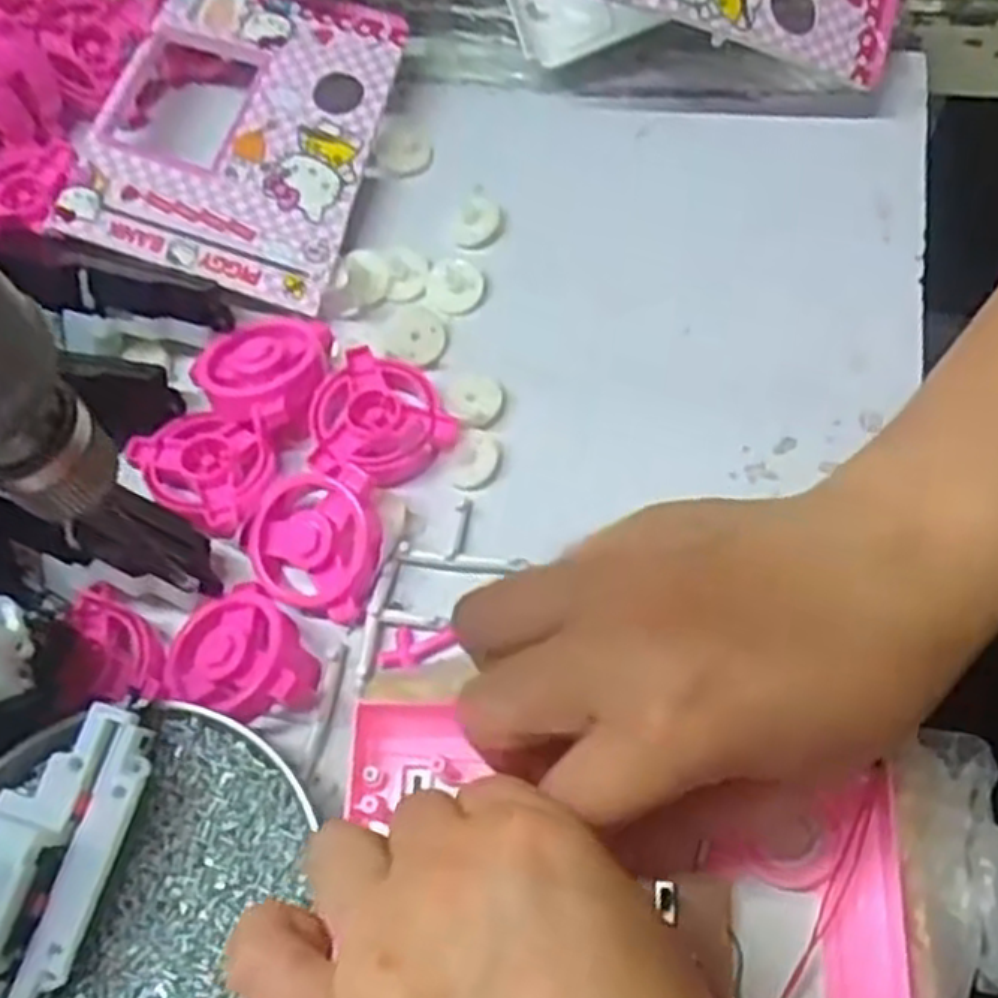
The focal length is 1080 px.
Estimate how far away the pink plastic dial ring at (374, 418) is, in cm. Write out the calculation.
Endpoints: (315, 392), (454, 445)
True size ≈ 5.6 cm
Apparent size = √((454 - 315)² + (445 - 392)²) = 149 px
Distance = focal length · true size / apparent size = 1080 · 5.6 / 149 = 40.6 cm
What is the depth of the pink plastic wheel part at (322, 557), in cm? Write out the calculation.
Endpoints: (252, 517), (378, 571)
True size ≈ 4.9 cm
Apparent size = √((378 - 252)² + (571 - 517)²) = 137 px
Distance = focal length · true size / apparent size = 1080 · 4.9 / 137 = 38.6 cm
